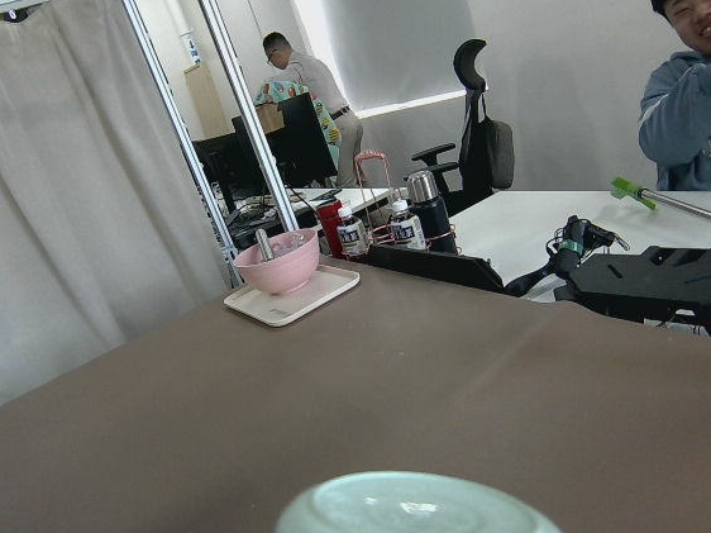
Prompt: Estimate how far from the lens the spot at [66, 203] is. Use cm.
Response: 176.7 cm.

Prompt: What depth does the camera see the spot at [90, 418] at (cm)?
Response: 101.3 cm.

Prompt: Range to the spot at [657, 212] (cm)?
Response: 128.8 cm.

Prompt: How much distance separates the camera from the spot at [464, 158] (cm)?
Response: 282.6 cm.

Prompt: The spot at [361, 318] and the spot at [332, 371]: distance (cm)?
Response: 17.1 cm.

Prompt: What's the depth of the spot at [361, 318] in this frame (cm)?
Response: 103.5 cm.

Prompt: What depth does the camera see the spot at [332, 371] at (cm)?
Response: 88.5 cm.

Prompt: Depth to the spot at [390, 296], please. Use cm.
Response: 107.8 cm.

